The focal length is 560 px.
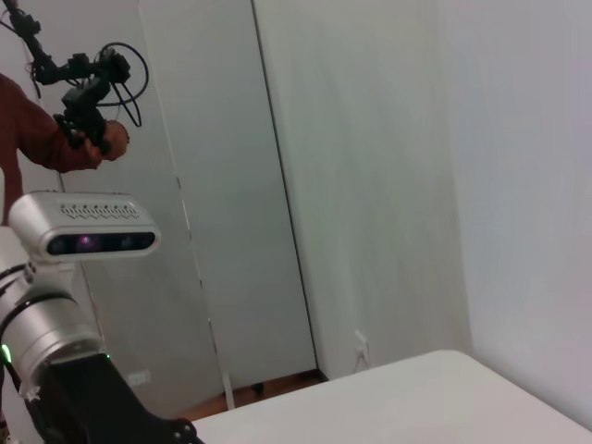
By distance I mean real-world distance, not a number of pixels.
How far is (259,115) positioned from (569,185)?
165.3 cm

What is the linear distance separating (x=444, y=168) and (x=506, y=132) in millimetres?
444

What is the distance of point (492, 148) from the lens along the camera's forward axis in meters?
0.658

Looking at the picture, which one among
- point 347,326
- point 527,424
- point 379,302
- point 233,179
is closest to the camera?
point 527,424

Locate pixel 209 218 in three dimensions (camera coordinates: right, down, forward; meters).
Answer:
(-0.360, -0.018, 2.174)

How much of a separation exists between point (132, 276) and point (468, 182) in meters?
1.692

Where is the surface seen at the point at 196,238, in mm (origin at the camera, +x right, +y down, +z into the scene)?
(-411, 58, 2180)

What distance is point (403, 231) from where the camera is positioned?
1294mm

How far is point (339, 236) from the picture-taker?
1.727 metres

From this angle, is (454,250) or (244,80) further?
(244,80)

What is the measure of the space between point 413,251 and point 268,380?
1.318 meters

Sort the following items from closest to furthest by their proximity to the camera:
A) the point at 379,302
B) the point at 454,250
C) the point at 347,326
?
the point at 454,250
the point at 379,302
the point at 347,326

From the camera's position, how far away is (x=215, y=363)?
231.7 centimetres

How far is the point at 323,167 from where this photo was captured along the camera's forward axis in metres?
1.734

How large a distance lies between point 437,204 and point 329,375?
4.219 feet

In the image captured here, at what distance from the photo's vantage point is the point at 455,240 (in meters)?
1.080

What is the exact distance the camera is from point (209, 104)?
6.787 ft

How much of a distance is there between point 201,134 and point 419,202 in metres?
1.128

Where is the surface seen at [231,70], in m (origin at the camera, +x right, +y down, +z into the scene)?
(-0.257, -0.558, 2.054)

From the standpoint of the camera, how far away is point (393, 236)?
135.8 centimetres

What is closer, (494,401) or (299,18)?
(494,401)

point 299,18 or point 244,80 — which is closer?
point 299,18

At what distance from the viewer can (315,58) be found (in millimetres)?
1595
